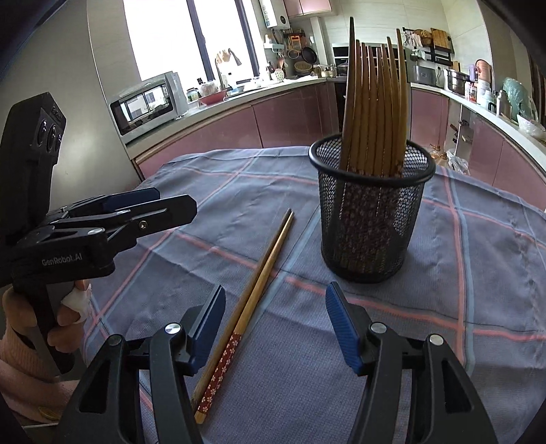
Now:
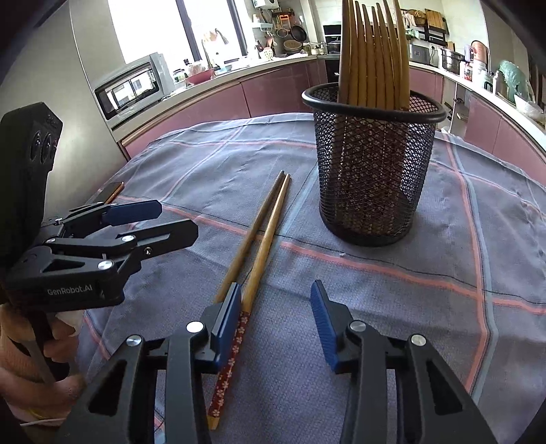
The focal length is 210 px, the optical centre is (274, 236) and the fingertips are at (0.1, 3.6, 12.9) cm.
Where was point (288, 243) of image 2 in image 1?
[292, 278]
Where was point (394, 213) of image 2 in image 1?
[385, 255]
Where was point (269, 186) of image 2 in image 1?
[277, 223]
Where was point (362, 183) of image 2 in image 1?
[358, 228]
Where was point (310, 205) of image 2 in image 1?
[312, 243]
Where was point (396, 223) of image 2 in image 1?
[387, 264]
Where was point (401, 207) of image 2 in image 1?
[392, 249]
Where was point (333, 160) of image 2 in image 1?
[333, 208]
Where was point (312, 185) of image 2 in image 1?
[315, 224]
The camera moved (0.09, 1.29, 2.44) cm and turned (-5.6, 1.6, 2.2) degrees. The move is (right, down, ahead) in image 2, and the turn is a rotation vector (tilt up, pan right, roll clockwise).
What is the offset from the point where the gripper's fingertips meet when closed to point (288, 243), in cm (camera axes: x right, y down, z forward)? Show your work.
Match in image 1: (292, 278)
Lens distortion: too large to triangulate
Depth by eye ≈ 15.6 cm
Right of the camera = (x - centre x) × depth / focal length = (288 - 274) × 15.6 / 210 = 1.0 cm
Down from the camera = (y - centre y) × depth / focal length = (243 - 236) × 15.6 / 210 = 0.5 cm
Offset = (right, down, depth) - fingertips = (1.0, 0.5, 15.6) - (0.1, 3.6, 12.9) = (0.9, -3.1, 2.7) cm
Between the fingers? no
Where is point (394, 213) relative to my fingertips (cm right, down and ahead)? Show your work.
Match in image 1: (385, 255)
Lens distortion: too large to triangulate
Depth by eye ≈ 11.9 cm
Right of the camera ≈ 7.8 cm
Down from the camera ≈ -1.5 cm
Offset = (right, down, depth) - fingertips = (7.8, -1.5, 11.9) - (0.1, 3.6, 12.9) = (7.7, -5.1, -1.0) cm
Between the fingers? no
